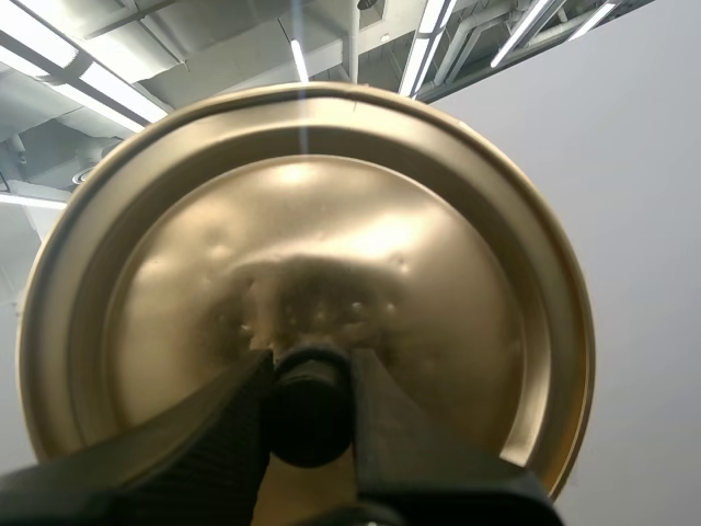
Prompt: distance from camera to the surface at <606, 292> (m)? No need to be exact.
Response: 0.53

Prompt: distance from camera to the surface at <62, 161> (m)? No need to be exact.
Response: 3.23

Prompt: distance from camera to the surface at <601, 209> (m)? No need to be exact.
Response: 0.54

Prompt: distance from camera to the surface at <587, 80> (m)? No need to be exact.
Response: 0.57

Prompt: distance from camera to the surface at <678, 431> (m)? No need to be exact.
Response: 0.48

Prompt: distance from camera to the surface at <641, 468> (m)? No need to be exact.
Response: 0.47

